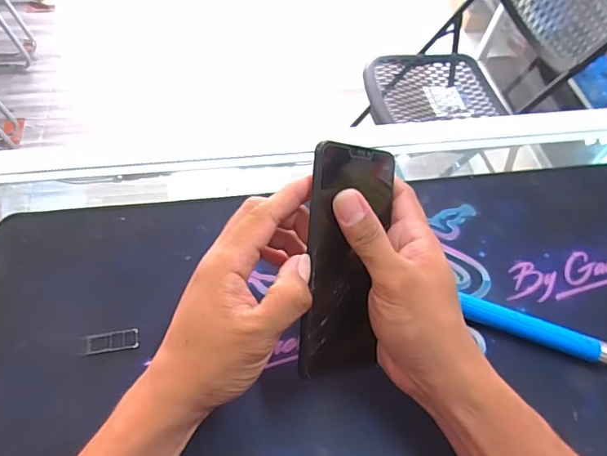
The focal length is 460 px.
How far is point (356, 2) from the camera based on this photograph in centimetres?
238.0

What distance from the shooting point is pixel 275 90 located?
2.181 meters

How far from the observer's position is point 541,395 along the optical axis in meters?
0.366

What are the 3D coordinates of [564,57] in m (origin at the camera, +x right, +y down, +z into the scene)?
(0.722, -0.474, 1.356)

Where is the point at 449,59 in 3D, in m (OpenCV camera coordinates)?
(0.510, -0.592, 1.675)

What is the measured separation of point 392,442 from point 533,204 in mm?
269

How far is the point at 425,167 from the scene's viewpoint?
73.59 inches

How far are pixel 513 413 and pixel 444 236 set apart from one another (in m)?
0.186

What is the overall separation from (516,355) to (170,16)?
2.648 meters

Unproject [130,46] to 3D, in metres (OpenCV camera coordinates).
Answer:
(-0.862, -0.902, 2.246)

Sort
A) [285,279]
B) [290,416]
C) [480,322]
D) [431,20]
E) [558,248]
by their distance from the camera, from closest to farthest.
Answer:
[285,279] → [290,416] → [480,322] → [558,248] → [431,20]

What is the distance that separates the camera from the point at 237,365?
0.862 feet

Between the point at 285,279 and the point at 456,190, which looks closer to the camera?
the point at 285,279

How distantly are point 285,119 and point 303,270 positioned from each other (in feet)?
6.015

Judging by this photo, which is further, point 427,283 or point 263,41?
point 263,41

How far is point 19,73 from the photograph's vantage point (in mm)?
1999

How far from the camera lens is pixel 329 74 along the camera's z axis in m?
2.201

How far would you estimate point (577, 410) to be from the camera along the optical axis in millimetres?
358

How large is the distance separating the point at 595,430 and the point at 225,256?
0.973 feet

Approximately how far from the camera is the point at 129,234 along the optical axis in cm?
39.1

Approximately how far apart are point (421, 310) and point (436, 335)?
0.017 metres

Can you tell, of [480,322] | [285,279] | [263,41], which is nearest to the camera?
[285,279]

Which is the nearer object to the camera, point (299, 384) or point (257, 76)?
point (299, 384)
